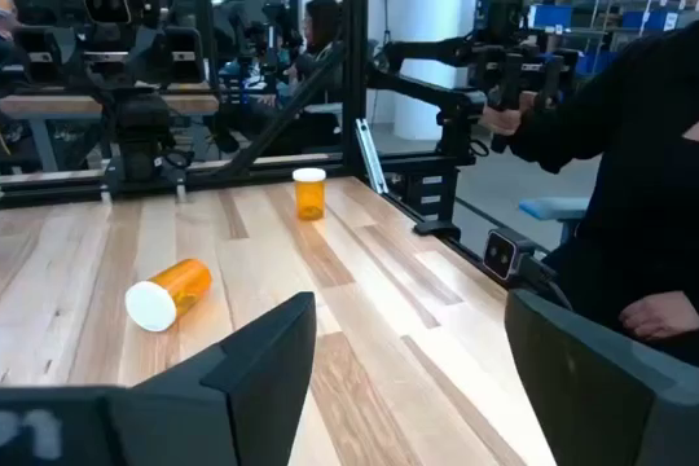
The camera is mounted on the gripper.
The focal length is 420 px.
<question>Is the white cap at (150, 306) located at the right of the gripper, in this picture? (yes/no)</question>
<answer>No</answer>
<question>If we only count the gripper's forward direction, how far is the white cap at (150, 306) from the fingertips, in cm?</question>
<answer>22.0 centimetres</answer>
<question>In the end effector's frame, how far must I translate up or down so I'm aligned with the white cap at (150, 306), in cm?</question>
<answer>12.3 centimetres down</answer>
